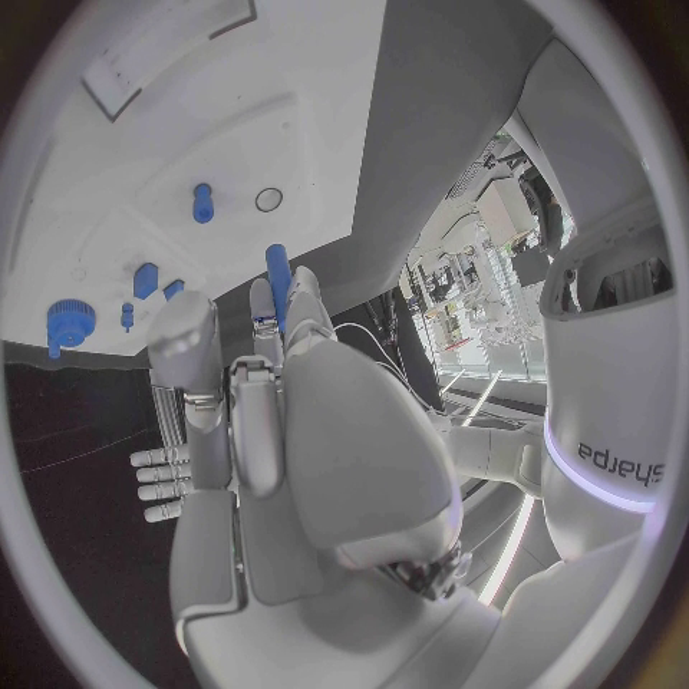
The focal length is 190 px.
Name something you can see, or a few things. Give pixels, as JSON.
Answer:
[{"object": "blue peg", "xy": [276, 272]}, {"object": "board", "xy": [217, 86]}]

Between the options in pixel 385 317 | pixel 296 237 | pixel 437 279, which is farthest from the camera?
pixel 437 279

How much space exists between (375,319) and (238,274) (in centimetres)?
60.5

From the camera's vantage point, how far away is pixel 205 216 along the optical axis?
0.091 m

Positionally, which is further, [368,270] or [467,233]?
[467,233]

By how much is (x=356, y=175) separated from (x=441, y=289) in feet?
11.880

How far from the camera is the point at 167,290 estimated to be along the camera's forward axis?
142 millimetres

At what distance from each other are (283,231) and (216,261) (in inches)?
2.89

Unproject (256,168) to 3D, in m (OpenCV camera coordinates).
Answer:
(-0.055, -0.095, 0.104)

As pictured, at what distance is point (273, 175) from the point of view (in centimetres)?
11.6

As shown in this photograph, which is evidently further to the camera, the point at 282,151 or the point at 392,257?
the point at 392,257

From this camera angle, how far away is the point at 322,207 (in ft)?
0.572

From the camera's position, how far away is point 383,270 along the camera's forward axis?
1.475ft

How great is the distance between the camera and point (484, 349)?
3011 mm

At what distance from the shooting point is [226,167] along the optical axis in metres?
0.091

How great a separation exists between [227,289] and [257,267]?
0.050 meters

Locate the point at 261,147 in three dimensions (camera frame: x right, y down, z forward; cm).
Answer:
(-4.7, -9.9, 9.2)

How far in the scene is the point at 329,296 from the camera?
17.82 inches
